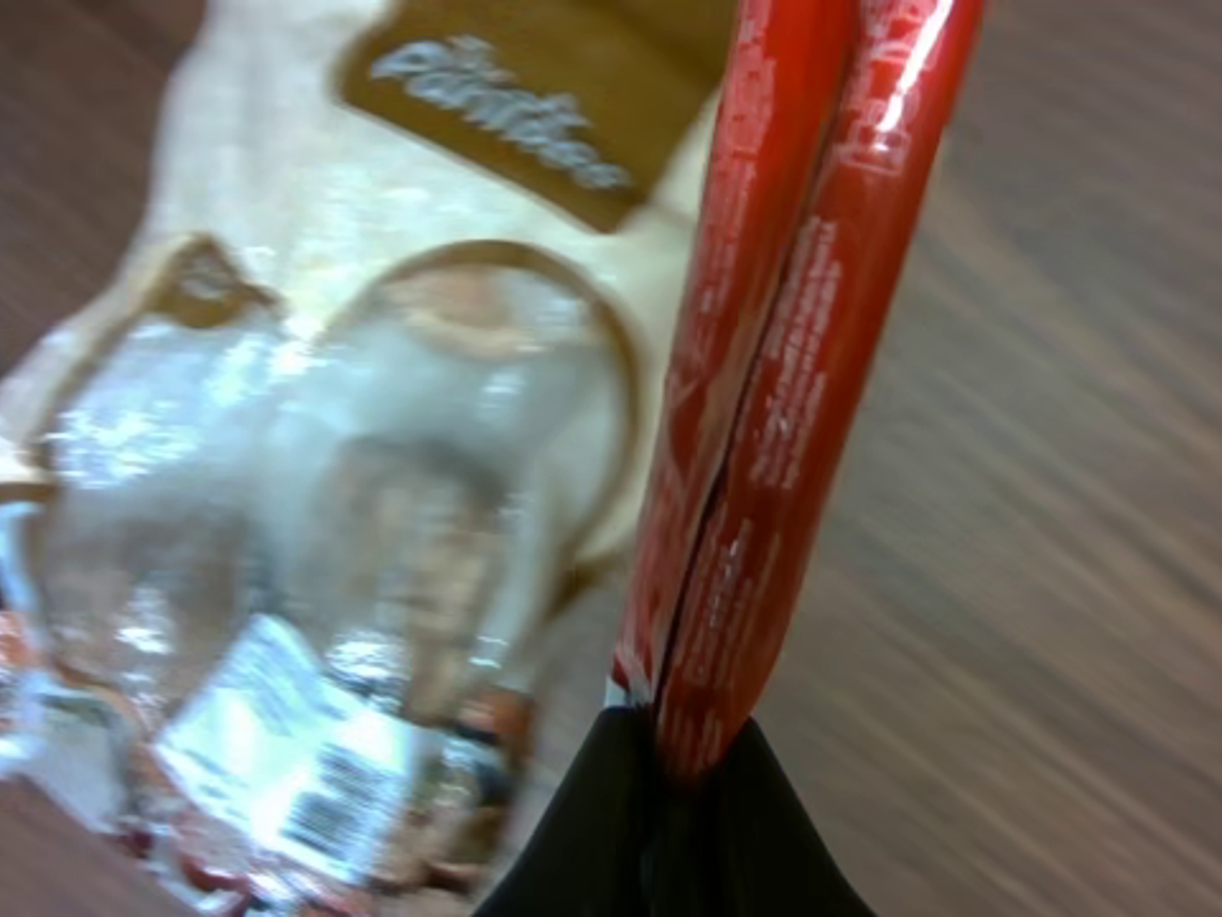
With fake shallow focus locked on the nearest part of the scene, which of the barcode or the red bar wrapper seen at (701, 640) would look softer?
The barcode
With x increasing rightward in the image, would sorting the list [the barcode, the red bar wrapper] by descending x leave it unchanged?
No
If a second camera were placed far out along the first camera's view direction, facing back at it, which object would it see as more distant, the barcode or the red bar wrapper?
The red bar wrapper
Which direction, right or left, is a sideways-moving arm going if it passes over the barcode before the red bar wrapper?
Right
